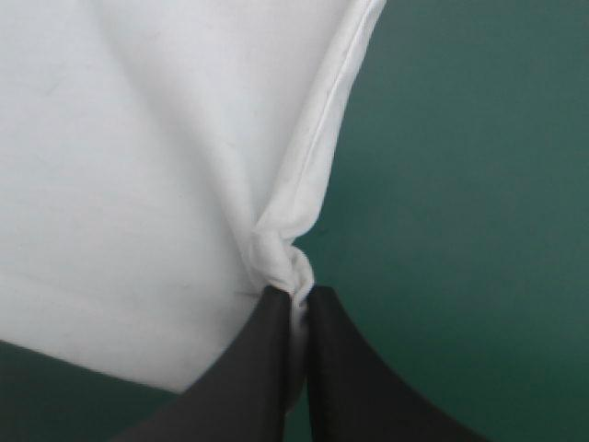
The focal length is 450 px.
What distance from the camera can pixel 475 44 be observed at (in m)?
0.225

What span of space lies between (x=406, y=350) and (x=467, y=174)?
0.100m

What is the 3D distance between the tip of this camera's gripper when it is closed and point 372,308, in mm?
132

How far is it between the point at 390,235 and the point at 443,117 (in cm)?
6.6

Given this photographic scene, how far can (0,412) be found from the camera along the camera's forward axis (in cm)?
21.0

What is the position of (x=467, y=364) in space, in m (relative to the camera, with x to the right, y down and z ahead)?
(0.095, 0.090, 0.251)

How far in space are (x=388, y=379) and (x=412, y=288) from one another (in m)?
0.174

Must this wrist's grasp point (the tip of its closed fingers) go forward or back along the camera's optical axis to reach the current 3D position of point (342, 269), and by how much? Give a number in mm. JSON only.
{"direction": "forward", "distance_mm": 119}

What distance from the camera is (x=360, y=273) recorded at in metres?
0.242

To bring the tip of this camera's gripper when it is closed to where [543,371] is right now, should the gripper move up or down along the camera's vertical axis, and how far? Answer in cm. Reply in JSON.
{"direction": "down", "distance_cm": 6.3}

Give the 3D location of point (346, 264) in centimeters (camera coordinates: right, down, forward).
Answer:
(2.8, 3.5, 24.1)

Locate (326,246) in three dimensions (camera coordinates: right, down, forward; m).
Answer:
(0.017, 0.024, 0.238)

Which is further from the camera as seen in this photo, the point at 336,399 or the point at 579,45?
the point at 579,45

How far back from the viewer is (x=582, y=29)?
22.5 centimetres

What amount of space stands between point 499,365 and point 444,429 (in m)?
0.220

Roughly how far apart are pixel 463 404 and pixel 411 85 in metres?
0.176

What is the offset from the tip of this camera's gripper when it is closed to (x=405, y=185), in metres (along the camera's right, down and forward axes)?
(0.057, -0.039, 0.113)

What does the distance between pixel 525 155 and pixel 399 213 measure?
2.74 inches

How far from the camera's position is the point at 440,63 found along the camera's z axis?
0.741 feet

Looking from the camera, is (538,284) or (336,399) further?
(538,284)

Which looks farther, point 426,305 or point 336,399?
point 426,305

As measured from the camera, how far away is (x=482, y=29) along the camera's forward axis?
224 millimetres

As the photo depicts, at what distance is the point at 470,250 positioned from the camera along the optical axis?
0.242 metres

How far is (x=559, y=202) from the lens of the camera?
0.784 feet

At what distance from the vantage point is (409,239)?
0.240 meters
